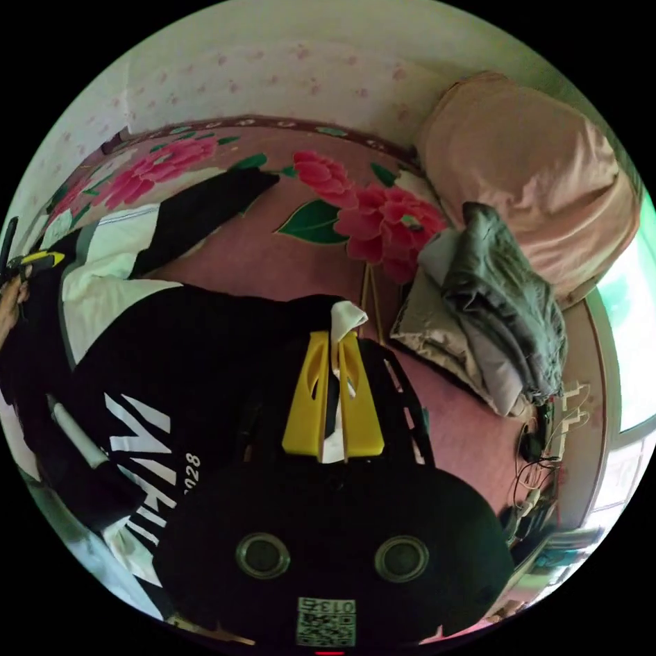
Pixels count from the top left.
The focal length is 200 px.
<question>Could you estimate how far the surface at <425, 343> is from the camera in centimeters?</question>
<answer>30.7 centimetres</answer>
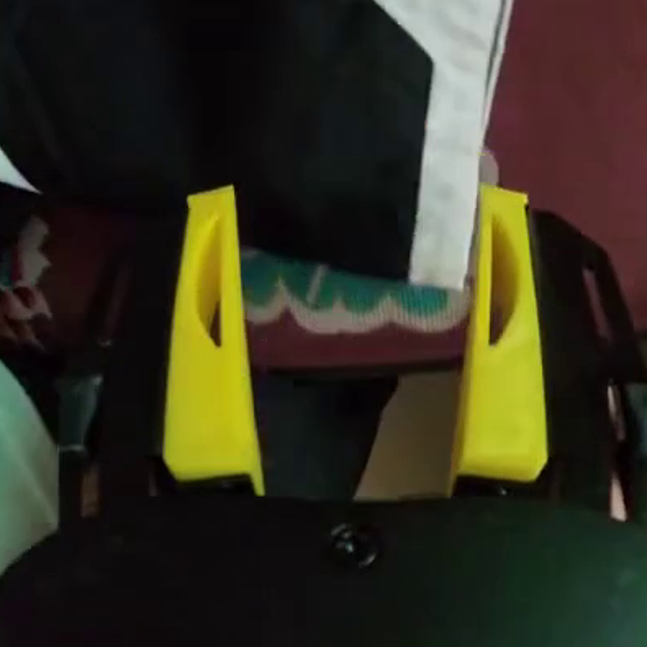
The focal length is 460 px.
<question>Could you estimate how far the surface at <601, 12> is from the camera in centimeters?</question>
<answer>19.1 centimetres</answer>
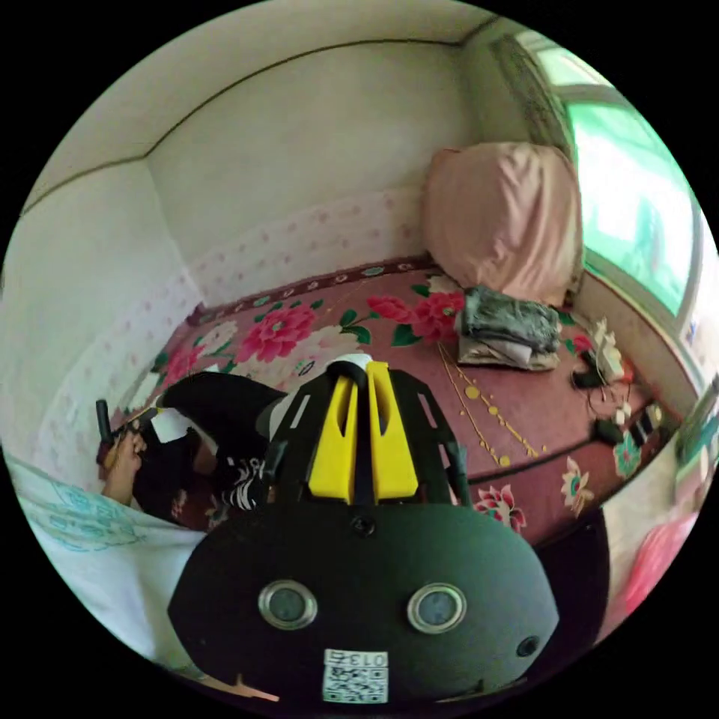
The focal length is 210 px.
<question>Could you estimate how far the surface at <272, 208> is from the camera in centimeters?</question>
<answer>144.4 centimetres</answer>
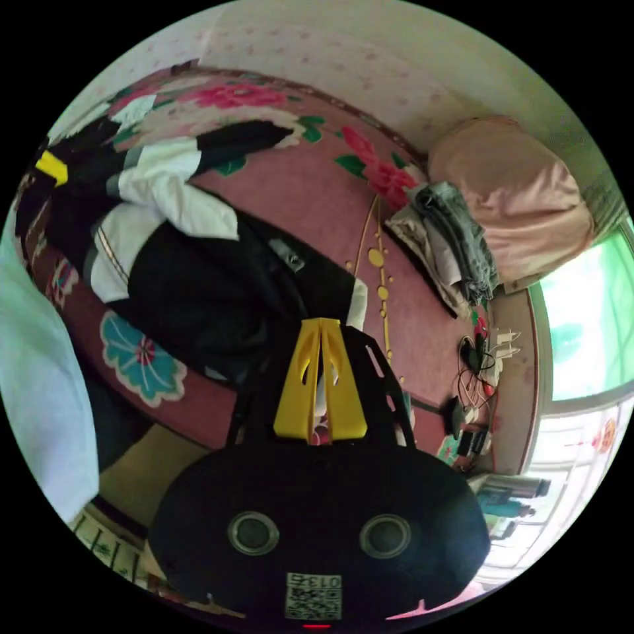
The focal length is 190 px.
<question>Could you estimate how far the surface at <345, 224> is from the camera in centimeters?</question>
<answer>45.7 centimetres</answer>
